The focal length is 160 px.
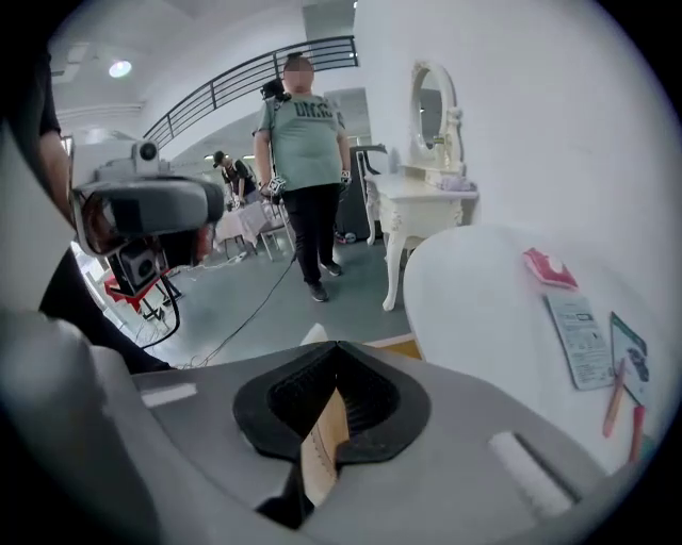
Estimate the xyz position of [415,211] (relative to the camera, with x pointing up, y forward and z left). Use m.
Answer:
(0.264, 0.684, -0.330)

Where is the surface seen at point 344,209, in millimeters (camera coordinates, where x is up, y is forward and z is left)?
(684, 1783, -17)

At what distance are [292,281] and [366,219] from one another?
1.07m

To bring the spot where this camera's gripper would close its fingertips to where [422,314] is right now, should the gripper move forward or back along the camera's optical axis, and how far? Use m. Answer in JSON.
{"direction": "forward", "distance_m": 0.071}

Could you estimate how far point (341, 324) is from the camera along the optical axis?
40.44 inches

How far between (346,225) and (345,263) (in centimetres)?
54.7

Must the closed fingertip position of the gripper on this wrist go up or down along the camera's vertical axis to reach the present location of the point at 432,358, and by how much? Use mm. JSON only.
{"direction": "down", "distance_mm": 35}

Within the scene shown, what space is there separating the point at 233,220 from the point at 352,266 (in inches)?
64.04

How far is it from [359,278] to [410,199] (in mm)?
842

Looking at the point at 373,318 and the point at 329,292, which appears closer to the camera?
the point at 373,318

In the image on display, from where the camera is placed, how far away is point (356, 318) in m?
1.04

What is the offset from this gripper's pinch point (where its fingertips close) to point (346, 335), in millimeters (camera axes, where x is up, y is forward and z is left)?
(-362, 844, -29)

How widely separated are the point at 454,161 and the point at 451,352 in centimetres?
93.5

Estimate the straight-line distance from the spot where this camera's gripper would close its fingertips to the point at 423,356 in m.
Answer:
0.10

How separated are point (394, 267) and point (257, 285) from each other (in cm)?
131.3

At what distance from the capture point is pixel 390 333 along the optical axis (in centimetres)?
91.8

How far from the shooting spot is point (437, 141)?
2.080 feet

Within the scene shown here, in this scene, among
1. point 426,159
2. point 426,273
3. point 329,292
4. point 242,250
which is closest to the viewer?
point 426,273

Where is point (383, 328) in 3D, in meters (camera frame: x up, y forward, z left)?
(-0.374, 0.958, -0.249)

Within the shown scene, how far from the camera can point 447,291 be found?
7.84 inches

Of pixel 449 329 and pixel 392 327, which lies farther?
pixel 392 327

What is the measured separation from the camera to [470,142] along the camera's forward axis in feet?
1.76

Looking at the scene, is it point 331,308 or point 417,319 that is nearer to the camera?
point 417,319

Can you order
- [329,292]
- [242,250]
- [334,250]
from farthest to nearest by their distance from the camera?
[242,250] > [334,250] > [329,292]

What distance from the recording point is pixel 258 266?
1808 mm

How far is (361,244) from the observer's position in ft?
6.17

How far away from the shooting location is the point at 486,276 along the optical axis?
205 millimetres
